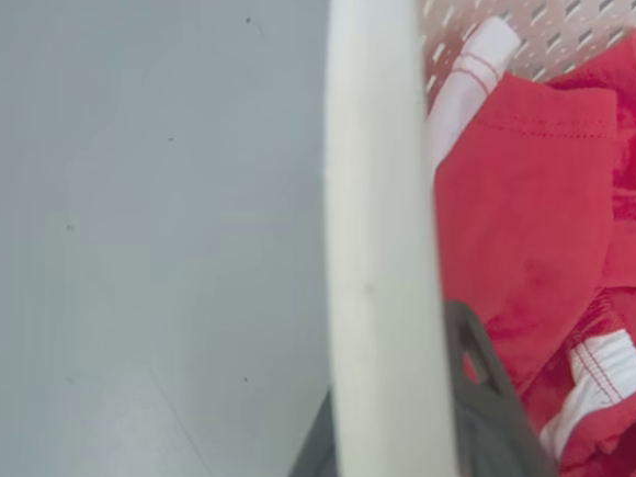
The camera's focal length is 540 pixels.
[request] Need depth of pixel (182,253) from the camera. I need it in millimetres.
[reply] 227 mm
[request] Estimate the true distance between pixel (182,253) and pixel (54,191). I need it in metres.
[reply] 0.054 m
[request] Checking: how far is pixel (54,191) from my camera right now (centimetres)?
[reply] 23.2 cm
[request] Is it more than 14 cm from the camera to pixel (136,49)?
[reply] yes
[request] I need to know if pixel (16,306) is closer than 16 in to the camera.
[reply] yes
